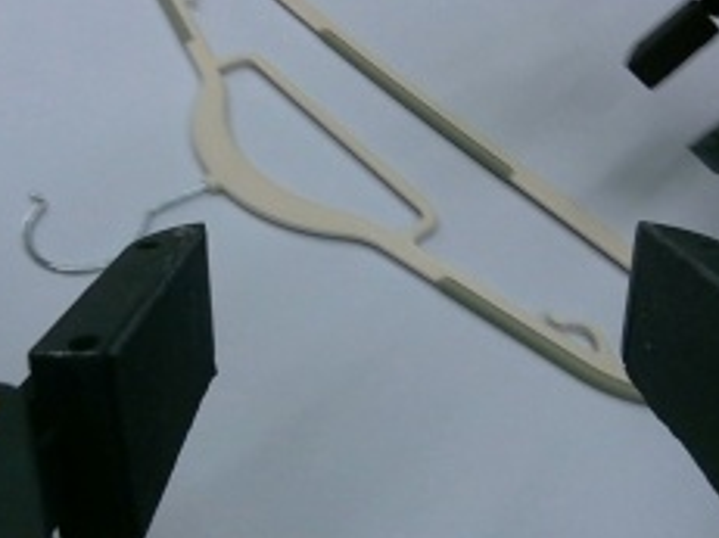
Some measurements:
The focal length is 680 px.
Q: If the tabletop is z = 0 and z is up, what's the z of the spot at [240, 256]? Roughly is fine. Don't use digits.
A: Zero centimetres
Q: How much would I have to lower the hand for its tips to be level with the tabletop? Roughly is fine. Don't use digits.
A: Thirteen centimetres
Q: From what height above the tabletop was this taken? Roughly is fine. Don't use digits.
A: Twenty-two centimetres
